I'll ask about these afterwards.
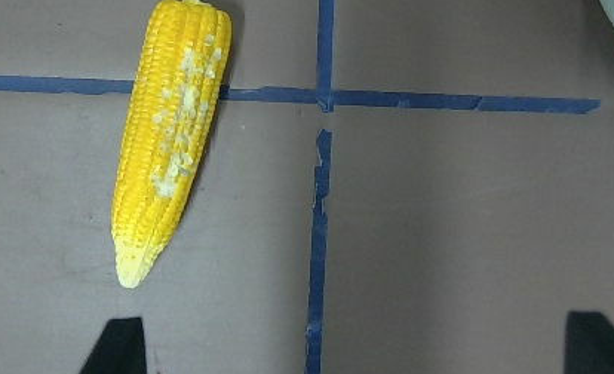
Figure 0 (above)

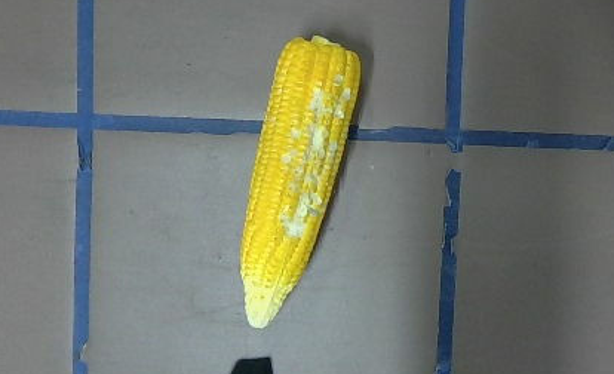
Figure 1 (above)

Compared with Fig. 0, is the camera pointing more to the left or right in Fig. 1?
left
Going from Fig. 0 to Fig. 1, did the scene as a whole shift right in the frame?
yes
